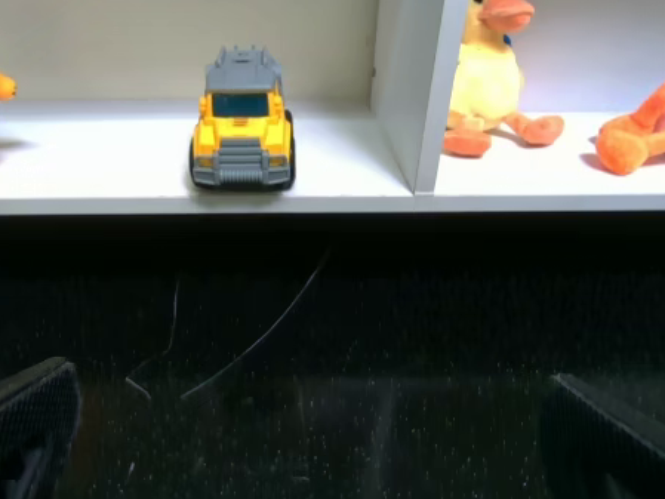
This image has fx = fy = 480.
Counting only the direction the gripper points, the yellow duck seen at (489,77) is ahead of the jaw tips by 29.4 centimeters.
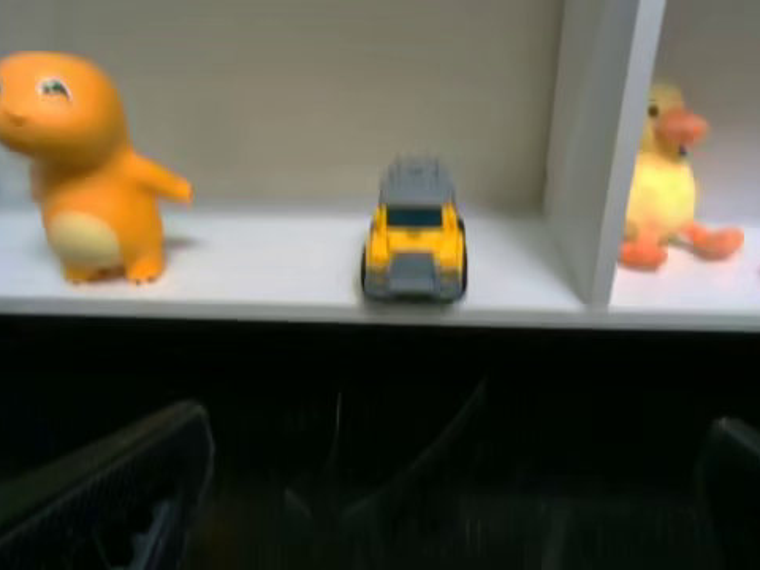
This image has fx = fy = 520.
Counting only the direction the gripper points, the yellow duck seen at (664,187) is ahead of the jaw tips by 28.9 centimeters.
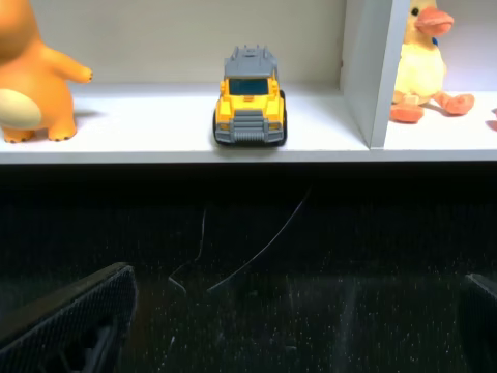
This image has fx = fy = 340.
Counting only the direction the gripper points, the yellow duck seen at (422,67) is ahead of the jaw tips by 29.5 centimeters.
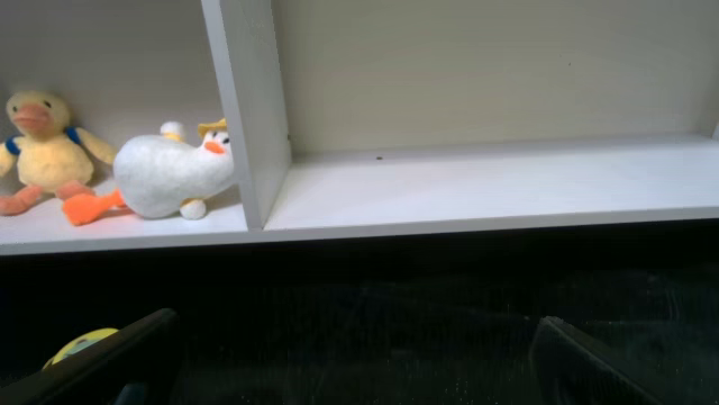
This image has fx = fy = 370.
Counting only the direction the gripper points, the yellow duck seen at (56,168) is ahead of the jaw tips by 27.5 centimeters.
